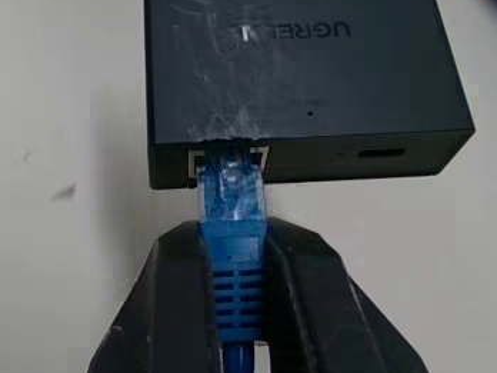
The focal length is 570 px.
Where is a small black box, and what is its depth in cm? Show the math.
Position in the image: (300, 52)
Endpoints: (147, 70), (451, 55)
Size in the image = sqrt((451 - 147)^2 + (70 - 55)^2) = 304 px
Physical size ≈ 5.3 cm
Depth = focal length * physical size / size in the image = 570 * 5.3 / 304 = 9.9 cm
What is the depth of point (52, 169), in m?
0.16
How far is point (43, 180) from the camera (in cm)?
15.8
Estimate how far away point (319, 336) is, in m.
0.07
